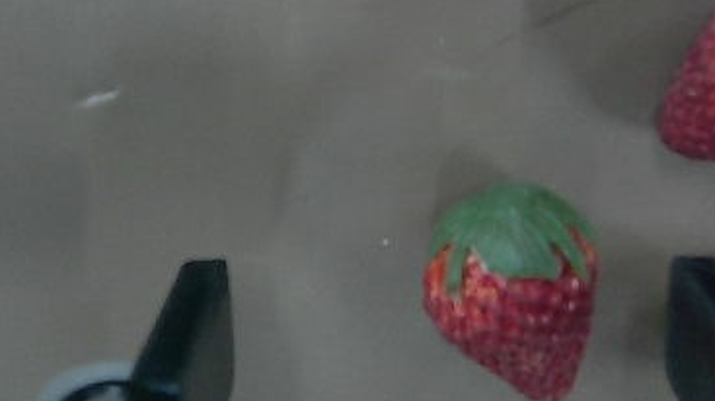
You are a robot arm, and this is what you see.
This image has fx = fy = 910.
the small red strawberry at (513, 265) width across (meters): 0.029
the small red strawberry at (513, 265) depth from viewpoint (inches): 5.8
